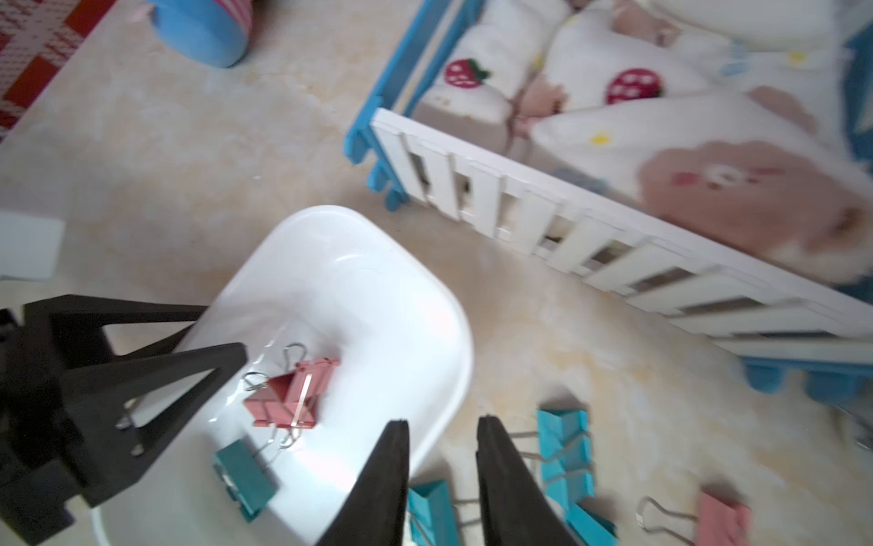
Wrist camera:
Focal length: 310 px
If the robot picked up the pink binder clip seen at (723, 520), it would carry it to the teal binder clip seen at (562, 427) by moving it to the left in the frame.
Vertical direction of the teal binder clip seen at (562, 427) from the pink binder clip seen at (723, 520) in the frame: up
